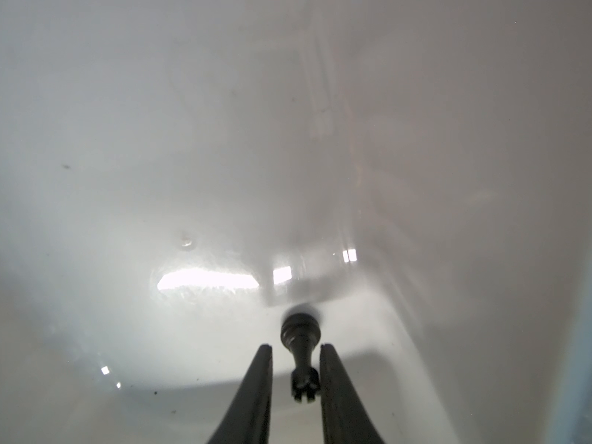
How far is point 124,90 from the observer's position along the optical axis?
2.87 inches

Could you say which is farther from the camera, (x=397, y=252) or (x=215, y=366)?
(x=215, y=366)

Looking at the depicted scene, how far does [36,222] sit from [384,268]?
134 millimetres

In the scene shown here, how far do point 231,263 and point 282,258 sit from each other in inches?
0.81

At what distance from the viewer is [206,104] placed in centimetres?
7.5

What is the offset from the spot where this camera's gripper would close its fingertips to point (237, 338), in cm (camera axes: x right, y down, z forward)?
(-2.6, 0.3, 2.3)

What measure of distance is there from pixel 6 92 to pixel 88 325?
0.289 feet

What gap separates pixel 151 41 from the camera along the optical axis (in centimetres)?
6.8

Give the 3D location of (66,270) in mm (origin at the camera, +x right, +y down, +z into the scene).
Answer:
(-90, 18, 98)

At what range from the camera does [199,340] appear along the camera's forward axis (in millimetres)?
118

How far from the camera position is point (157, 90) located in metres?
0.073

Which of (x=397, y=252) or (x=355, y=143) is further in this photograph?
(x=397, y=252)

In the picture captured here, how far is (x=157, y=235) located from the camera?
0.094m

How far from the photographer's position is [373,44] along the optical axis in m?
0.071

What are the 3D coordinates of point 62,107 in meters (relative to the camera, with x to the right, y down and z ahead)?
(-0.070, -0.032, 0.074)

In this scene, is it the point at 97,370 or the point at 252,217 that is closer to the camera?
the point at 252,217

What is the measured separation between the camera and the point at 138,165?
0.082 metres

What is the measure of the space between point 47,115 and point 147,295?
6.8 cm

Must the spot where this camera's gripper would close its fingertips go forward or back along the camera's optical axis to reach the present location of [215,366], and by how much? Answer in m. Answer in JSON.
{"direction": "forward", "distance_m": 0.031}

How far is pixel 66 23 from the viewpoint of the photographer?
65 mm

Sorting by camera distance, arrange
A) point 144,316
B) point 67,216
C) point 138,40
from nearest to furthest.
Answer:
1. point 138,40
2. point 67,216
3. point 144,316

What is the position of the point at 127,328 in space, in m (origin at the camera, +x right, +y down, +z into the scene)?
(-0.076, 0.044, 0.113)

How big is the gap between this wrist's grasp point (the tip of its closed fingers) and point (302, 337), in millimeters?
14

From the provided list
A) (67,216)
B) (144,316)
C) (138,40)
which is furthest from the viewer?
(144,316)

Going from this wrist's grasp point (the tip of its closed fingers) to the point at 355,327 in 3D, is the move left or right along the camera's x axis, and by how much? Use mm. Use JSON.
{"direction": "right", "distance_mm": 29}

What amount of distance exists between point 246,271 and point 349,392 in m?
0.054
